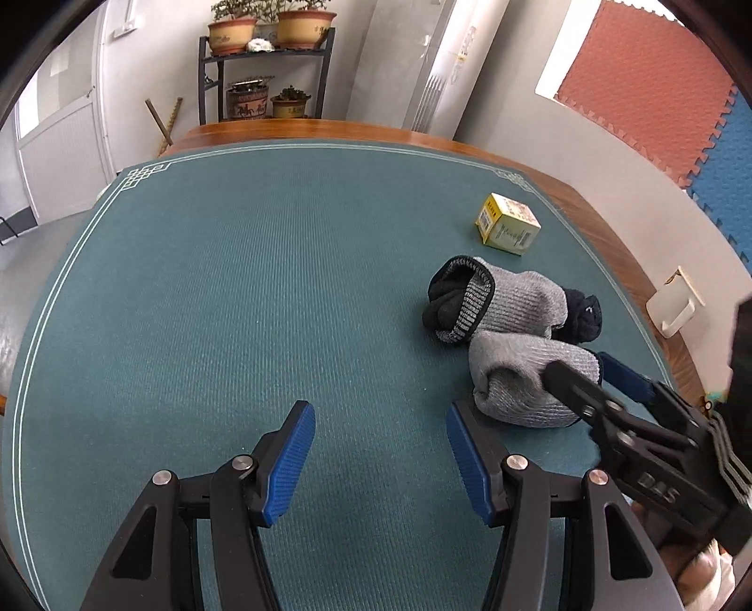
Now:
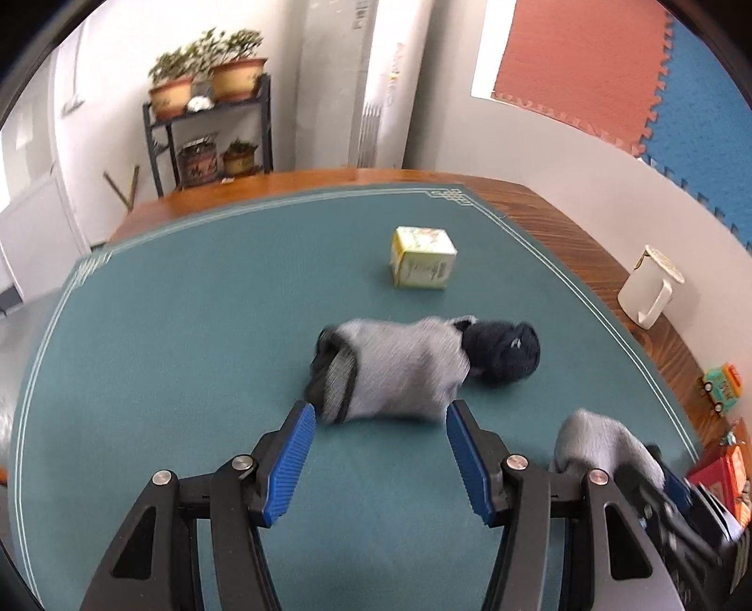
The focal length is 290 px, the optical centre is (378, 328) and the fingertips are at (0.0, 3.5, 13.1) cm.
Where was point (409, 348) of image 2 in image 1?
[527, 289]
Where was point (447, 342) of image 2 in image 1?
[556, 290]
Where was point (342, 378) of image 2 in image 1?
[479, 299]
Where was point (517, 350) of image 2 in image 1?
[589, 315]
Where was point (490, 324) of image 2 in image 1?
[570, 290]
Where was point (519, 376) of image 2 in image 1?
[587, 338]
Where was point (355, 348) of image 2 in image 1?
[492, 276]
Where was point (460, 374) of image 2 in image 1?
[563, 318]
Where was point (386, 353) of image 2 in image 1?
[510, 288]
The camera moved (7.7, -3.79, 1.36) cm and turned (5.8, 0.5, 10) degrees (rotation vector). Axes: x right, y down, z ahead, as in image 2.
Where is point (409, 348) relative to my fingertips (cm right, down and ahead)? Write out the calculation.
Match in image 1: (527, 289)
Lens distortion: too large to triangulate
Estimated depth ≈ 16.7 cm
Right of the camera = (x - centre x) × depth / focal length = (409 - 378) × 16.7 / 290 = 1.8 cm
Down from the camera = (y - centre y) × depth / focal length = (348 - 328) × 16.7 / 290 = 1.2 cm
From the fingertips = (right, down, depth) - fingertips = (1.8, 1.2, 16.7) - (0.0, 3.5, 13.1) = (1.8, -2.3, 3.6) cm
Is that point where the fingertips would close? no
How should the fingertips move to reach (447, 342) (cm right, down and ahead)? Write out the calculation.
Match in image 1: (556, 290)
Lens distortion: too large to triangulate
Estimated depth ≈ 16.4 cm
Right of the camera = (x - centre x) × depth / focal length = (447 - 378) × 16.4 / 290 = 3.9 cm
Down from the camera = (y - centre y) × depth / focal length = (342 - 328) × 16.4 / 290 = 0.8 cm
From the fingertips = (right, down, depth) - fingertips = (3.9, 0.8, 16.4) - (0.0, 3.5, 13.1) = (3.9, -2.7, 3.3) cm
Is that point where the fingertips would close? no
